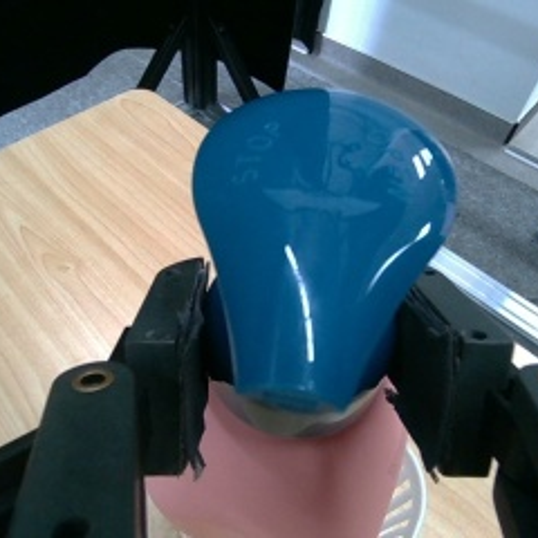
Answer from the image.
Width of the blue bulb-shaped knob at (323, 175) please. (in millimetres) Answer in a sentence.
The real width of the blue bulb-shaped knob at (323, 175) is roughly 36 mm.
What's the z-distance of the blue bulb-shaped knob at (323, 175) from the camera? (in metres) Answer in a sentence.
The blue bulb-shaped knob at (323, 175) appears at a camera distance of 0.08 m.
